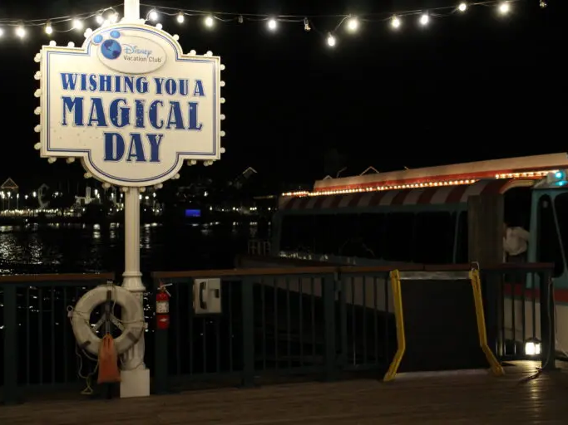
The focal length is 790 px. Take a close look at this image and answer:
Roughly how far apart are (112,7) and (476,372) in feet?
28.6

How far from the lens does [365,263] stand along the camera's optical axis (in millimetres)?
18114

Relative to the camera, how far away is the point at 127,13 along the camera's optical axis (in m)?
7.46

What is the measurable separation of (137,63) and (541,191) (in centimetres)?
571

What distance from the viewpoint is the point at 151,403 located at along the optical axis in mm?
6980

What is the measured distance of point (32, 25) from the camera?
13.5 metres

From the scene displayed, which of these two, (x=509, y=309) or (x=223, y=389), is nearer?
(x=223, y=389)

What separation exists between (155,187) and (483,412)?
3.69 metres

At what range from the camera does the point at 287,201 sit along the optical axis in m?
24.8

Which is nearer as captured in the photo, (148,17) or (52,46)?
(52,46)

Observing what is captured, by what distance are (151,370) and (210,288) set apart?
4.29 meters

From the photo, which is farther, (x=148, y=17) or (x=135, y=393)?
(x=148, y=17)

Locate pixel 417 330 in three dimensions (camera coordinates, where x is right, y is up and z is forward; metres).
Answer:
(1.32, -1.17, 7.78)

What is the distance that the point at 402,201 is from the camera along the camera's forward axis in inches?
646

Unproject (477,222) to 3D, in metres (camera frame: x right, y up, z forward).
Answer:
(2.25, -0.12, 9.16)

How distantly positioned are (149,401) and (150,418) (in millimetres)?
591

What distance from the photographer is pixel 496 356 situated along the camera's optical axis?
26.3ft

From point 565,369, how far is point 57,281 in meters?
5.20

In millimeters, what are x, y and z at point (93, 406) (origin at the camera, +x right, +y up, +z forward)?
(-1655, -1688, 6901)

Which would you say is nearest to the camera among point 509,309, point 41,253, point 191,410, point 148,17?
point 191,410

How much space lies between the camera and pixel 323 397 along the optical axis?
23.4 ft

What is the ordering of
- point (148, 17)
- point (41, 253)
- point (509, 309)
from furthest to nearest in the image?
1. point (41, 253)
2. point (148, 17)
3. point (509, 309)

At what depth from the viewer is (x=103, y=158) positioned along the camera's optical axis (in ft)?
24.2
